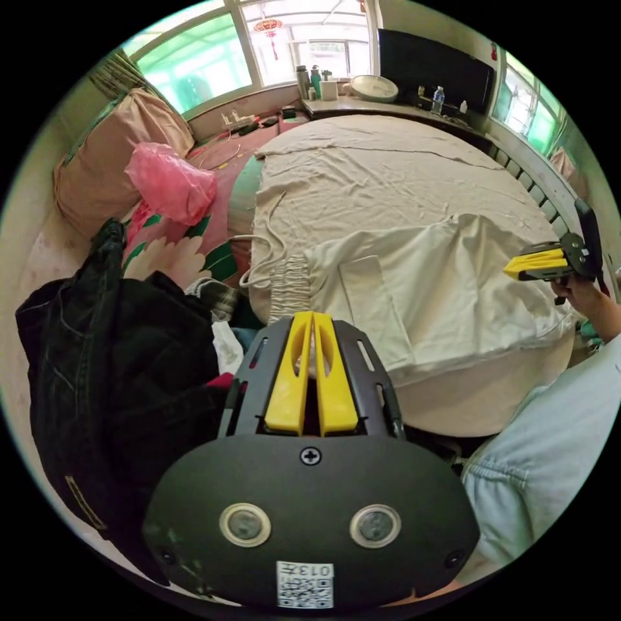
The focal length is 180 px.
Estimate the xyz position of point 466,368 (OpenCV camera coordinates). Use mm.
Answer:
(253, 86, 229)

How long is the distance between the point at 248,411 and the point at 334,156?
62.5cm

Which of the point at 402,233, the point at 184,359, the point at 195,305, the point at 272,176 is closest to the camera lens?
the point at 184,359

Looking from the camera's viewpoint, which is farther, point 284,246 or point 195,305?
point 284,246

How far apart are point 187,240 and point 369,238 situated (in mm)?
590

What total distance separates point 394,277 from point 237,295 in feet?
1.030

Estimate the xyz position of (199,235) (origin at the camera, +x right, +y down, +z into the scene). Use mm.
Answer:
(-376, -265, 499)

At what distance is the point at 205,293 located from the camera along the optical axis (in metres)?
0.349

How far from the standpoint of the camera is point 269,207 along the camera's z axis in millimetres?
364

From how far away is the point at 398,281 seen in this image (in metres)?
0.252

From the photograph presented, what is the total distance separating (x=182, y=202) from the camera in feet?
1.544

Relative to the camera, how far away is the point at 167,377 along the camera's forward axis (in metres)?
0.119

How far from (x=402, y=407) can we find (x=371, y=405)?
0.219 m

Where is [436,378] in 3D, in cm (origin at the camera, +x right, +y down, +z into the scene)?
(19.1, 9.6, 23.4)

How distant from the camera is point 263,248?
1.079 ft

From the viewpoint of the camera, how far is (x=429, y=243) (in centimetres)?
26.9

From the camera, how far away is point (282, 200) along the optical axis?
36.8 cm

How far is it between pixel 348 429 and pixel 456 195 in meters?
0.604

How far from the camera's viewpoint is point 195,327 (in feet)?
0.513

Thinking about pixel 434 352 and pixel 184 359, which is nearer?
pixel 184 359

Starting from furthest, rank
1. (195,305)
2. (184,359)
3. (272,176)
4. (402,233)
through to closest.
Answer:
1. (272,176)
2. (402,233)
3. (195,305)
4. (184,359)

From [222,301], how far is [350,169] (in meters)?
0.469

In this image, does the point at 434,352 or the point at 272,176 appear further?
the point at 272,176
